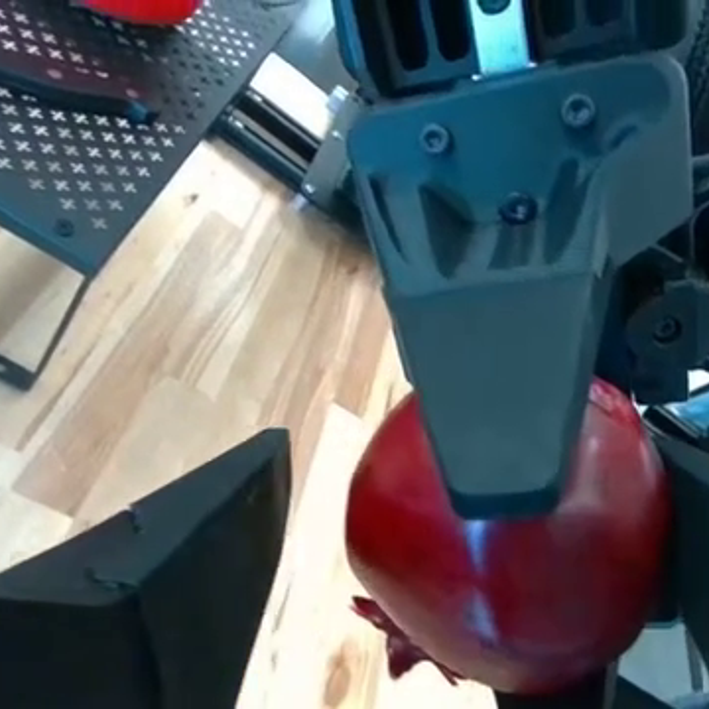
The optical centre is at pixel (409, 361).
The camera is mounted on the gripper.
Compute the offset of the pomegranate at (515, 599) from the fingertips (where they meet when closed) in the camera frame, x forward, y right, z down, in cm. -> (-2.7, 0.4, 1.2)
